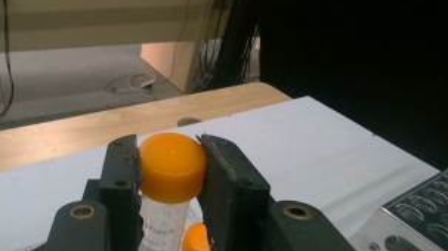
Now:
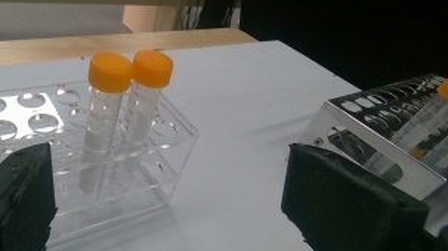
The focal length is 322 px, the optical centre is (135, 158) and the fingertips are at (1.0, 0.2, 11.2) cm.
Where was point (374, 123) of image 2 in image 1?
[440, 235]
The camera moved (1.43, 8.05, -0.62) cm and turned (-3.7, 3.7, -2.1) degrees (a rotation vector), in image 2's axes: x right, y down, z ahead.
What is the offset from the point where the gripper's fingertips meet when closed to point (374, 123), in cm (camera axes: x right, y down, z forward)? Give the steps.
Match in image 1: (440, 235)
Lens distortion: small
Without the rotation = (440, 235) rotated by (3.7, -3.7, 2.1) degrees = (397, 220)
Shift in y = 220 - 123 = 97 px
Pixels from centre = 220 - 158 = 62 px
Depth = (focal length * move down - pixels from centre * move ahead) / shift = (322 * 8.05 - 62 * (-0.62)) / 97 = (2592.1 - (-38.44)) / 97 = 2630.54 / 97 = 27.1 cm
Right of the camera ≈ 20.4 cm
Down from the camera ≈ -3.0 cm
Offset = (right, down, depth) - fingertips = (20.4, -3.0, 27.1) - (1.0, 0.2, 11.2) = (19.4, -3.2, 15.9) cm
Would the fingertips close on that exact spot? no
